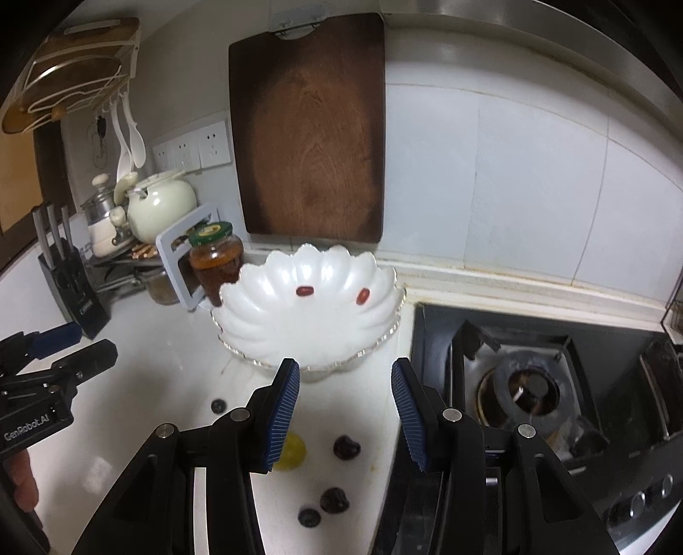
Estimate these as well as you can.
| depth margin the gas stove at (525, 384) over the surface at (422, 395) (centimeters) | 15.5 |
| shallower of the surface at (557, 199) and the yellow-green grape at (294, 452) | yellow-green grape at (294, 452) |
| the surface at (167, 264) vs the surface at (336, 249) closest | surface at (167, 264) |
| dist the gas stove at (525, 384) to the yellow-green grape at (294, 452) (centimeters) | 26.5 |
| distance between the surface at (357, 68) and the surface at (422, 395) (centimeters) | 40.4 |
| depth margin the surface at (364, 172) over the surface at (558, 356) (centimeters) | 11.0 |
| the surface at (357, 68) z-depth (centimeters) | 27.4 |
